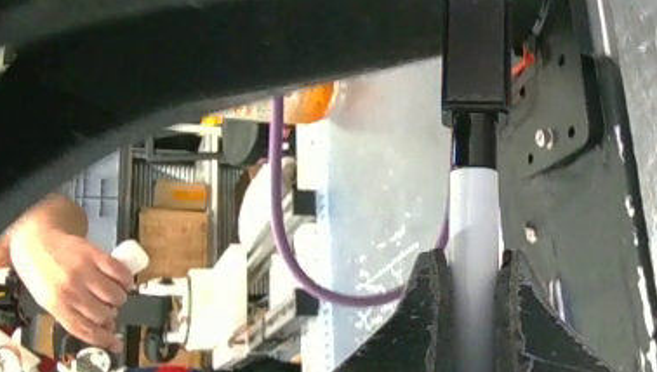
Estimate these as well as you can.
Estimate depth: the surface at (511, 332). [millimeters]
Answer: 97 mm or so.
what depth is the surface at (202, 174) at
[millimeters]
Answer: 3824 mm or so.
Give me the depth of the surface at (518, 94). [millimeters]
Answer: About 413 mm from the camera.
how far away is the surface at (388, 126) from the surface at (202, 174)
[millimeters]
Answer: Looks like 3250 mm.
